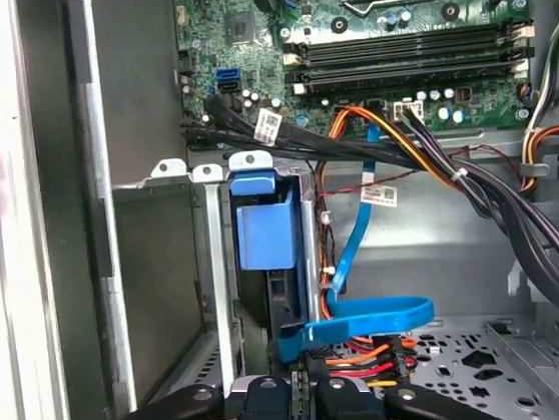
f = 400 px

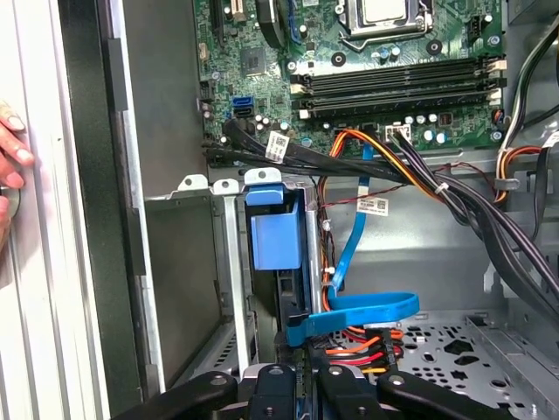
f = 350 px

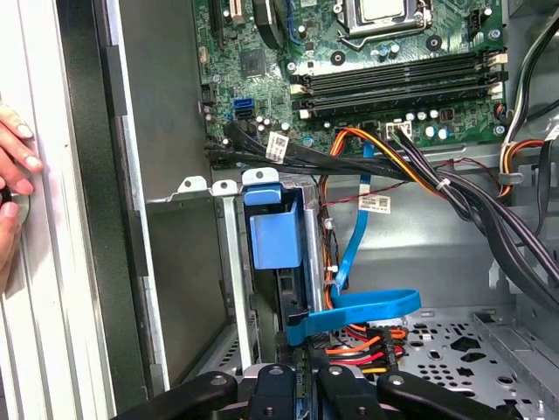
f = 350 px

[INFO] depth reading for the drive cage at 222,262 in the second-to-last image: 328 mm
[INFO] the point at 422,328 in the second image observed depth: 298 mm
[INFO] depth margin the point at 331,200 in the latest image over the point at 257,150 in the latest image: 74 mm
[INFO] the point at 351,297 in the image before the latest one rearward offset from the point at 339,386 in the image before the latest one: 113 mm
